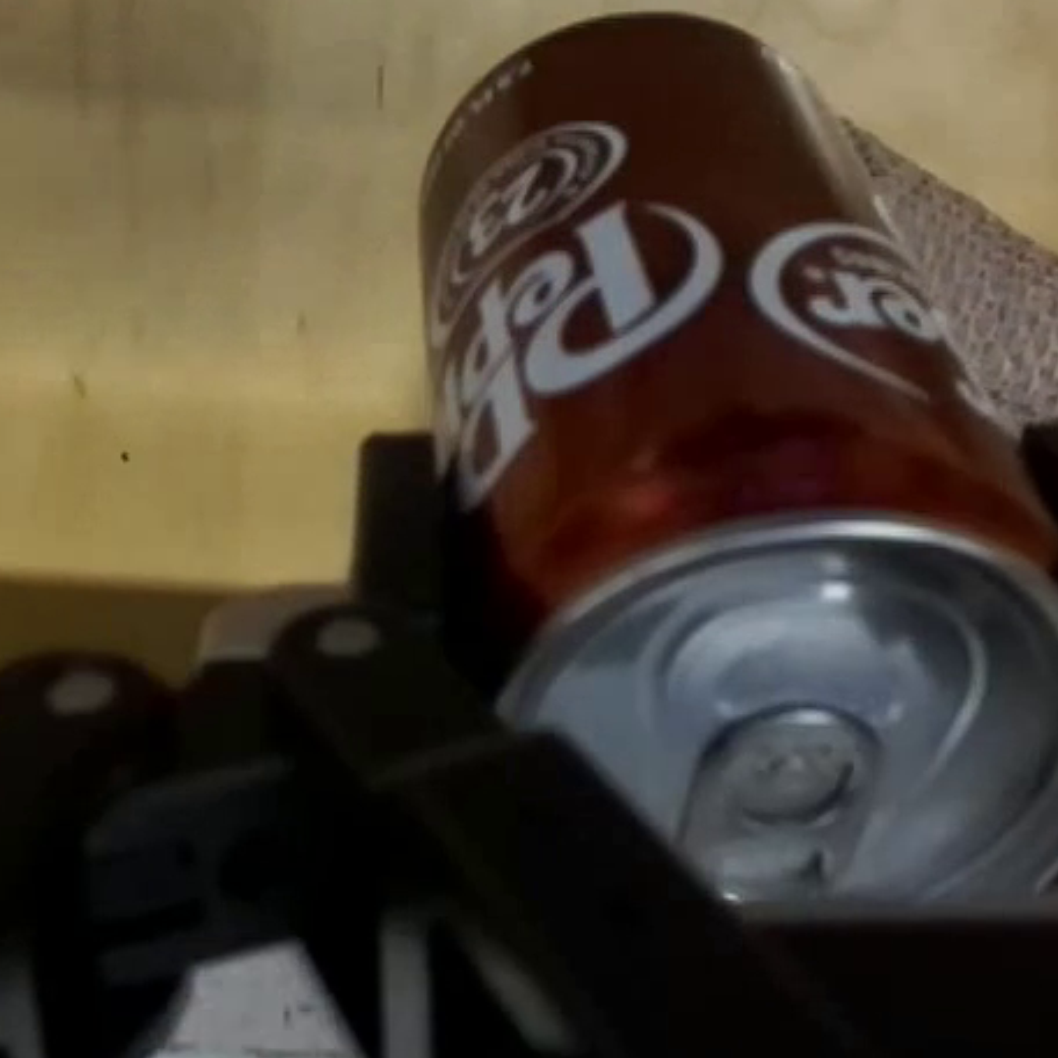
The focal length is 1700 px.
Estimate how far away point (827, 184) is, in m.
0.173
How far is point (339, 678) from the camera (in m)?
0.119
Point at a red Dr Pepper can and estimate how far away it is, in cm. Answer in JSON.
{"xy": [752, 539], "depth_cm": 13.2}
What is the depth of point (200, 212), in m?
0.334
